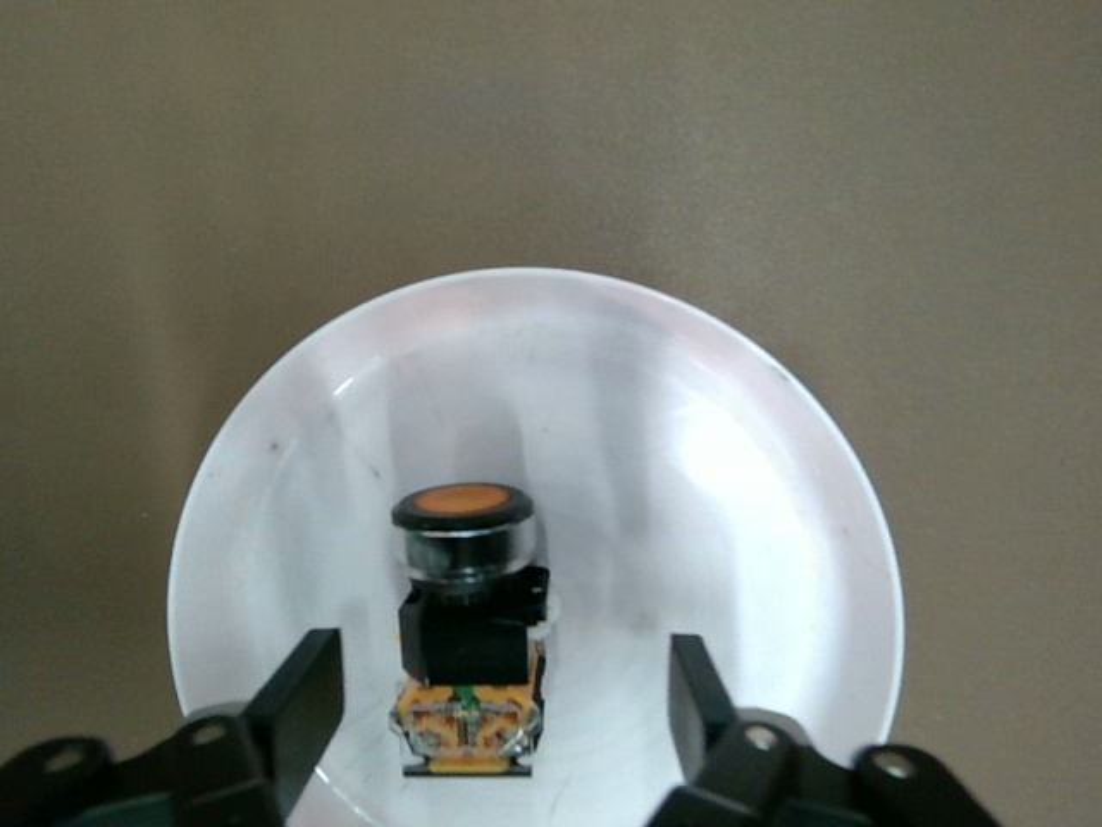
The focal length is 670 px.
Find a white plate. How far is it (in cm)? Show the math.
Position in the image: (706, 500)
Opposite edges: (174, 547), (891, 547)
Apparent span = 891 - 174 = 717 px
Real span ≈ 17.9 cm
Distance = focal length × real span / apparent span = 670 × 17.9 / 717 = 16.7 cm
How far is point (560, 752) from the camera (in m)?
0.183
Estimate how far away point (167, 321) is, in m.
0.182
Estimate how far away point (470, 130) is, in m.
0.172
